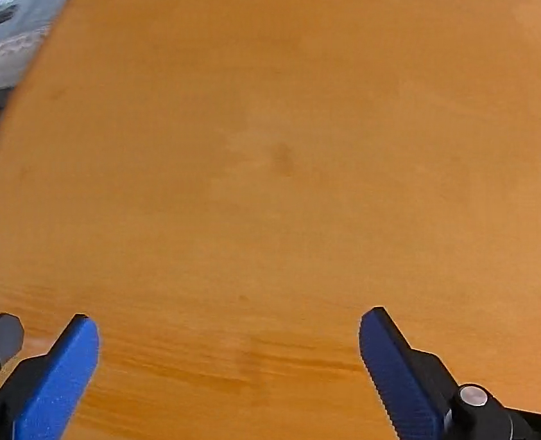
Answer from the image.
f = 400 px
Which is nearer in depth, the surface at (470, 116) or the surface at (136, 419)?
The surface at (136, 419).
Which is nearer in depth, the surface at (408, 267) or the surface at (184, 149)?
The surface at (408, 267).
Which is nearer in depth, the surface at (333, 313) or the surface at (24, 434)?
The surface at (24, 434).
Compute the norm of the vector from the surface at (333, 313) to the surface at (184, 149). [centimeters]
Approximately 12.3 cm.
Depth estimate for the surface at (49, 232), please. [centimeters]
Approximately 21.6 cm.
